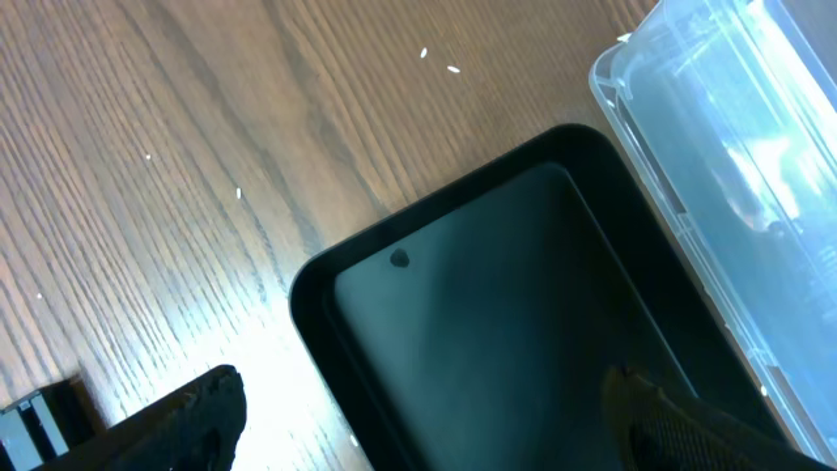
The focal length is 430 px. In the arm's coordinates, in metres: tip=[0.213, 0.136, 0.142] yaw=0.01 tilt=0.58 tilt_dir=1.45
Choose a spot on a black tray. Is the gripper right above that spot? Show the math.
Black tray: at (468, 313)
Spot straight below the gripper: (397, 325)
Gap right in the image: about 0.043 m
Gap up in the image: about 0.007 m
Image right, in the arm's axes = (cos(yaw), sin(yaw)) = (cos(0.01), sin(0.01)) = (1.000, 0.010)
Image up, in the arm's axes = (-sin(yaw), cos(yaw)) = (-0.010, 1.000)
Move = gap right * image right + gap up * image up = 0.043 * (1.000, 0.010) + 0.007 * (-0.010, 1.000) = (0.043, 0.007) m
Target = tip + move = (0.213, 0.136) + (0.043, 0.007) = (0.256, 0.143) m
Distance to move = sqrt(0.043^2 + 0.007^2) = 0.044 m
Lined up (within 0.02 m)? 0.044 >= 0.02, so no
